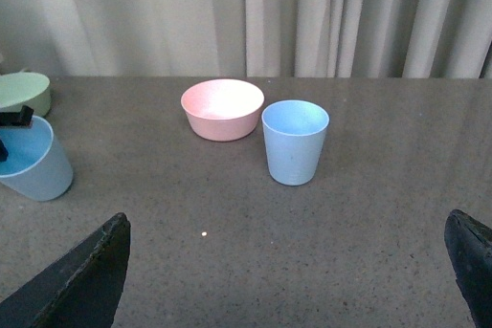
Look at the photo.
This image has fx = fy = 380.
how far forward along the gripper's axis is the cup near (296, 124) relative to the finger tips About 354 mm along the axis.
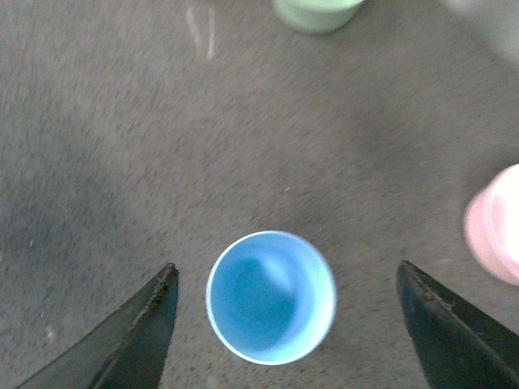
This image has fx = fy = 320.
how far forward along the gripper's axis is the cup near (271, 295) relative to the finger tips About 108 mm along the axis.
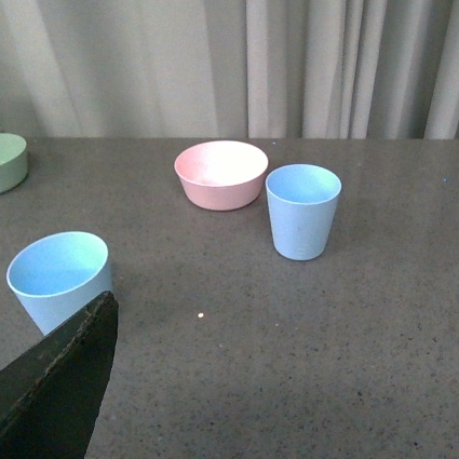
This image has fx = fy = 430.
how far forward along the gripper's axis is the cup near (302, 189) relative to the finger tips About 355 mm along the axis.
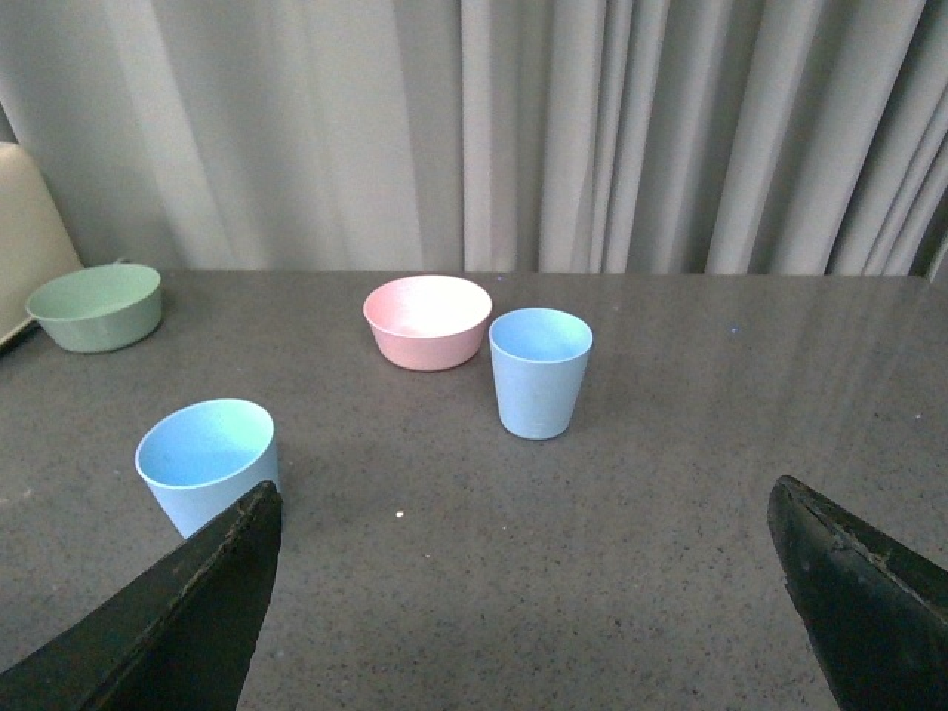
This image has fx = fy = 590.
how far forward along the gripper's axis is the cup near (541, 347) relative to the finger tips About 352 mm along the axis.
